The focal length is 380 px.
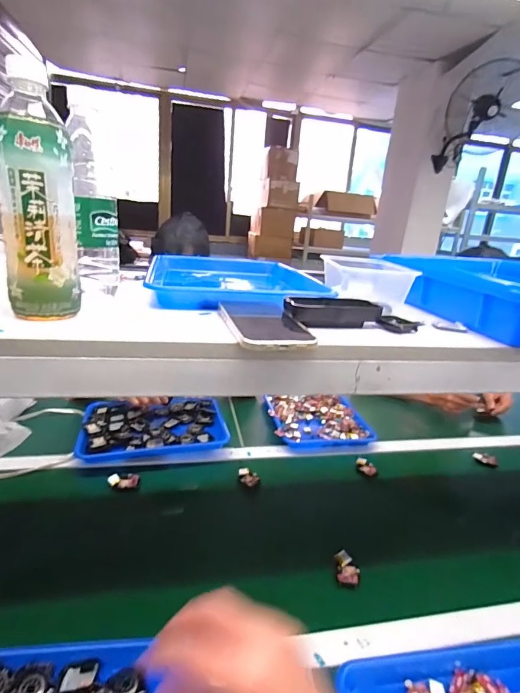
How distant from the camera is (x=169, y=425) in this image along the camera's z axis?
3.069 ft

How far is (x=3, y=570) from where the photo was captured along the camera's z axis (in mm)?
742

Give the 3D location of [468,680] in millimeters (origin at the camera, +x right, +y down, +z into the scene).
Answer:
(249, 400, 457)

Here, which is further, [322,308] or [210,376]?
[322,308]

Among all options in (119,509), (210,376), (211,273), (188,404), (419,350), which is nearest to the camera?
(210,376)

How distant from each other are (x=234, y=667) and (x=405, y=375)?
0.958 ft

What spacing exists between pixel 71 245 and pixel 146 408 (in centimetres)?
64.8

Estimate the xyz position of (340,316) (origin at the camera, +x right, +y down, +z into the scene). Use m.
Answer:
(0.090, -0.034, 0.428)

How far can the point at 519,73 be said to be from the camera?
213.1 centimetres

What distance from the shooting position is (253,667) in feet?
0.78

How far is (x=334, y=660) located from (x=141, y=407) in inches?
25.71

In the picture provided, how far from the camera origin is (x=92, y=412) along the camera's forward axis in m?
0.94

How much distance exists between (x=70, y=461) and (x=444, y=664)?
28.75 inches

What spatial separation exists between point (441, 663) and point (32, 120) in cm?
73.8

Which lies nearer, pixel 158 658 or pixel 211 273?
pixel 158 658

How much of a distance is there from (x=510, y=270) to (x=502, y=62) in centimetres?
220.8

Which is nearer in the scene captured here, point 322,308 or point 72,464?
point 322,308

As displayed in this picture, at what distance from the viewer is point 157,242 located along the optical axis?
3.352 ft

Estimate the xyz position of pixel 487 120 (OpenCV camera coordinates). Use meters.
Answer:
(1.323, -1.320, 2.227)

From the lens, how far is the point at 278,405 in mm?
1079

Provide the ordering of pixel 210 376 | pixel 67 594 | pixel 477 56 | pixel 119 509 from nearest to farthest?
1. pixel 210 376
2. pixel 67 594
3. pixel 119 509
4. pixel 477 56

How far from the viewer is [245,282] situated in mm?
736

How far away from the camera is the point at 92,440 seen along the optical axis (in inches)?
32.26
